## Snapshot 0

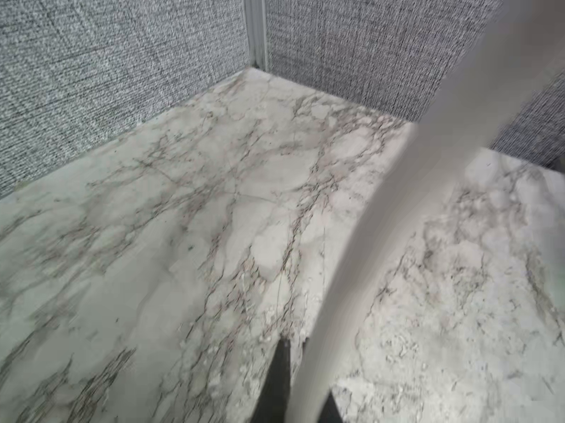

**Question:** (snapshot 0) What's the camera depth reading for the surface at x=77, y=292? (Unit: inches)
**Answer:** 10

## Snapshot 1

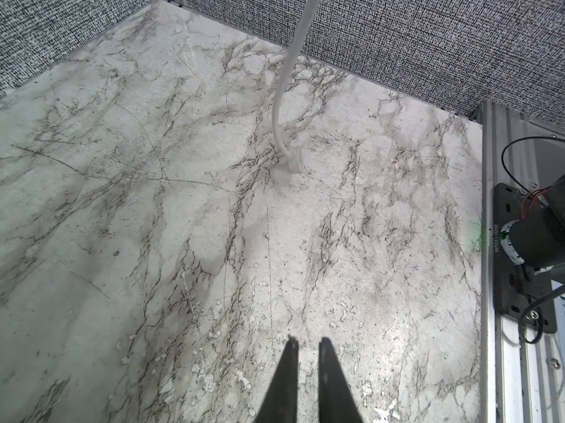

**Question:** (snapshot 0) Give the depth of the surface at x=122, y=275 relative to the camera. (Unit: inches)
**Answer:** 11

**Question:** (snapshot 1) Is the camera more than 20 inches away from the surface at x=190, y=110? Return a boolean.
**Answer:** False

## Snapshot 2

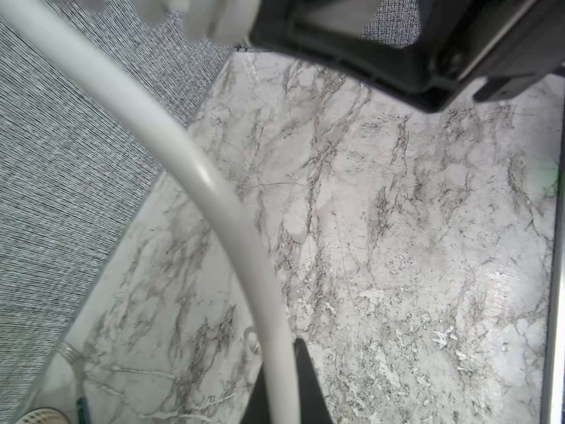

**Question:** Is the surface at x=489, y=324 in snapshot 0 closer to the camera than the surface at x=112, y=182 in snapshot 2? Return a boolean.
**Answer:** True

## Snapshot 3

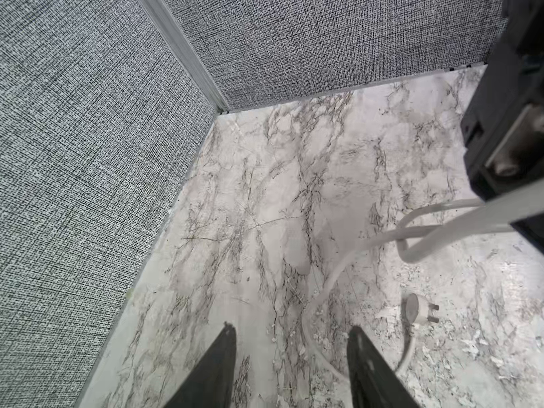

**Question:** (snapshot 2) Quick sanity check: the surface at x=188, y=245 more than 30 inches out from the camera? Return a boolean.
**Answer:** False

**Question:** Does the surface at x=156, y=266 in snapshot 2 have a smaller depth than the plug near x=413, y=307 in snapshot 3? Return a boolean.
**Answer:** False

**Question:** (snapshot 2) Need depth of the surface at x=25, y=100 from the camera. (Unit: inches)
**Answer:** 15

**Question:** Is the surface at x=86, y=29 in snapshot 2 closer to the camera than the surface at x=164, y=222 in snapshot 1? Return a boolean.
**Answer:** False

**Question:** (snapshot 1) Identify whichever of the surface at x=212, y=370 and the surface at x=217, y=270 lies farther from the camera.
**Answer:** surface at x=217, y=270

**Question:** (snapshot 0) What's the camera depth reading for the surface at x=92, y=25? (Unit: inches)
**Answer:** 15

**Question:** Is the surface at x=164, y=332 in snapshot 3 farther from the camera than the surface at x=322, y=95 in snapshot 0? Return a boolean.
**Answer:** False

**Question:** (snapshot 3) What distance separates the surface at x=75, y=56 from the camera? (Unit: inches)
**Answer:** 18

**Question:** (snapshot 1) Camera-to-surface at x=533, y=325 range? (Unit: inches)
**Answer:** 10

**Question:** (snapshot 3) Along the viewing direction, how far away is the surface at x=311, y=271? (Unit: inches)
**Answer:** 14

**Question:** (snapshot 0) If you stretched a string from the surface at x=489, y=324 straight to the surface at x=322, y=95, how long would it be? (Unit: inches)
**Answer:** 19

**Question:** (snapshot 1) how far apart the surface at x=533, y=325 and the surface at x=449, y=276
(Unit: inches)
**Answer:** 4

